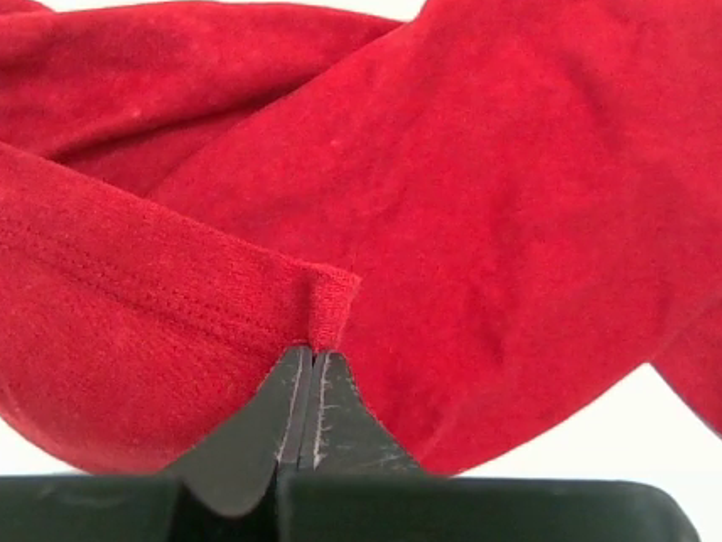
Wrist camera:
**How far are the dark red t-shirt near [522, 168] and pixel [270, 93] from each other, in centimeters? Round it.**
Around 11 centimeters, point to point.

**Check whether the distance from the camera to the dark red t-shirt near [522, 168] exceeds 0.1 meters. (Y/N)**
Y.

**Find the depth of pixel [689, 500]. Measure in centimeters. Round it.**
33 centimeters from the camera.

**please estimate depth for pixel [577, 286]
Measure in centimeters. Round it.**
28 centimeters.

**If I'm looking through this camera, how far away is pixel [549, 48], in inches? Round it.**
The depth is 11 inches.

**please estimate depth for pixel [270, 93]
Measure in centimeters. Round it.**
The camera is 23 centimeters from pixel [270, 93].

